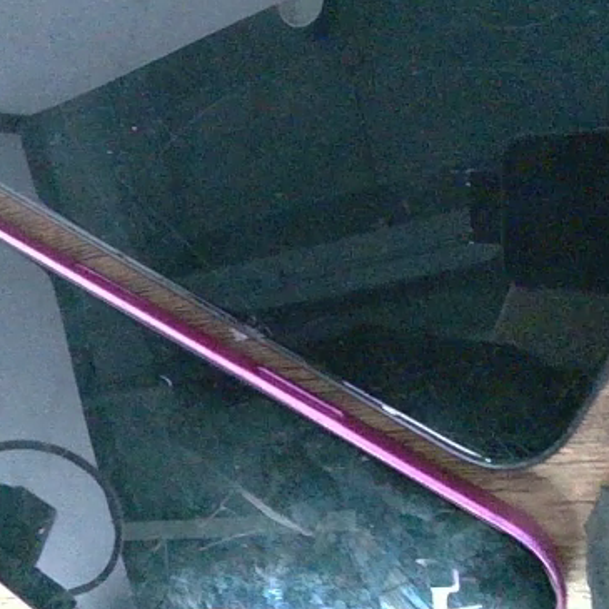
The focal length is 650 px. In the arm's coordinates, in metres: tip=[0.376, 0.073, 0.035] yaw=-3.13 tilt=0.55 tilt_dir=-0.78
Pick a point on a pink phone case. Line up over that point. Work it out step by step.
Pink phone case: pixel (469, 498)
Spot straight below the gripper: (317, 494)
Error right in the image ≈ 0.024 m
Error up in the image ≈ 0.003 m
Image right, in the arm's axes = (cos(yaw), sin(yaw)) = (cos(-3.13), sin(-3.13)) = (-1.000, -0.012)
Image up, in the arm's axes = (-sin(yaw), cos(yaw)) = (0.012, -1.000)
Move = error right × image right + error up × image up = 0.024 × (-1.000, -0.012) + 0.003 × (0.012, -1.000) = (-0.024, -0.003) m
Target = tip + move = (0.376, 0.073) + (-0.024, -0.003) = (0.352, 0.070) m
Distance to move = √((-0.024)² + (-0.003)²) = 0.024 m
Lined up already (within 0.02 m)? 0.024 ≥ 0.02, so no
